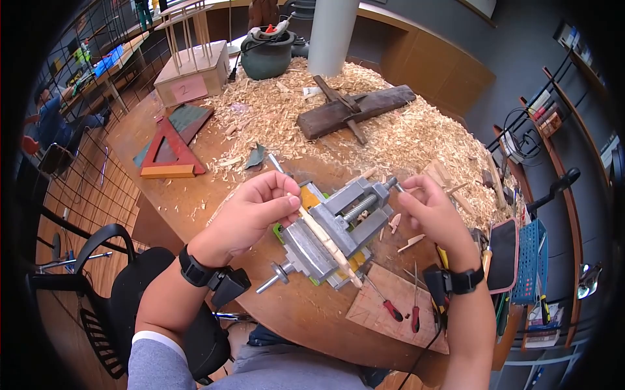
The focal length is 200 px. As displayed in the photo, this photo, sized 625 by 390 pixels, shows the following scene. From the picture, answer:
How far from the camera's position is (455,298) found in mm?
228

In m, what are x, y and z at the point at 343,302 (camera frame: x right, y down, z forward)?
(0.043, 0.193, 0.323)

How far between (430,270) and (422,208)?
10.2cm

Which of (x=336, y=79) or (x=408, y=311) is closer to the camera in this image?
(x=408, y=311)

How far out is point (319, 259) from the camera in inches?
9.07

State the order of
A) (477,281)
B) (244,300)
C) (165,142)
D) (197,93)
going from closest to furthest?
(477,281) < (244,300) < (165,142) < (197,93)

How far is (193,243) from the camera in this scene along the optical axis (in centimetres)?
20.6

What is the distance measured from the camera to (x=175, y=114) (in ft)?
1.395

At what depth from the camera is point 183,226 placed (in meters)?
0.327

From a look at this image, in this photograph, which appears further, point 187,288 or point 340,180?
point 340,180

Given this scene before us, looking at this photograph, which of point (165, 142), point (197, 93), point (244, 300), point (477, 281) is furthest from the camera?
point (197, 93)

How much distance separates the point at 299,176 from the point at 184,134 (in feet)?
1.043

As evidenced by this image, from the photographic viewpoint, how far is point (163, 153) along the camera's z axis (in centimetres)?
38.2

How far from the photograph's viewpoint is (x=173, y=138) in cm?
38.8

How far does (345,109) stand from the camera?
17.52 inches

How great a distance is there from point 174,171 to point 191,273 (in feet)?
0.909

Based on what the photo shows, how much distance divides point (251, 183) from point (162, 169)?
1.026ft

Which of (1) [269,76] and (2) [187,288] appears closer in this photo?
(2) [187,288]

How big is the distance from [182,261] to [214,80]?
46.3cm

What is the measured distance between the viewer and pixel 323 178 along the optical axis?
16.39 inches

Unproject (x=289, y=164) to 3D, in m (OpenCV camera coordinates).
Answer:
(-0.064, -0.065, 0.419)

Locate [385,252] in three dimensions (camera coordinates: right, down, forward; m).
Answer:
(0.129, 0.113, 0.370)

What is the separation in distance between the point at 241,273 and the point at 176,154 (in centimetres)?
33.7
